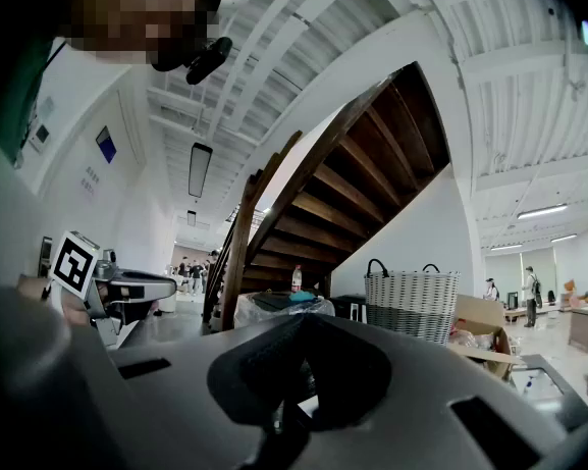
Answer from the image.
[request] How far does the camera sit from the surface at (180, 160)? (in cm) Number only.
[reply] 198.9
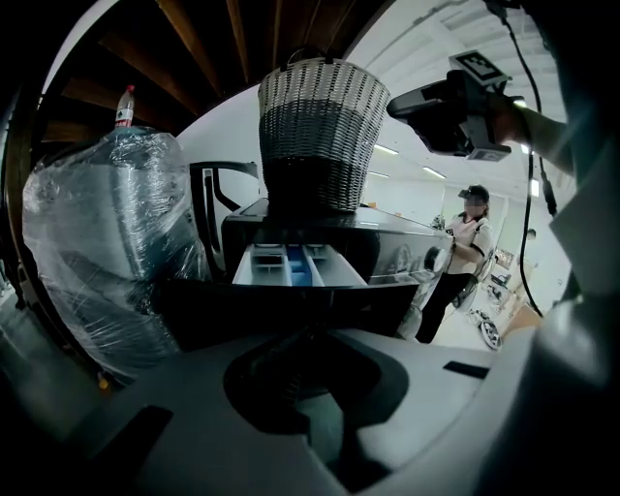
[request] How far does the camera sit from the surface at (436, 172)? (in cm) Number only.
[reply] 350.1
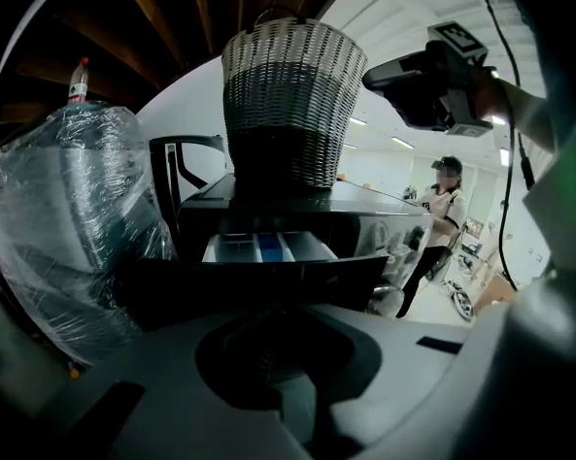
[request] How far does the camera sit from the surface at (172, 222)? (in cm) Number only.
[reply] 87.3
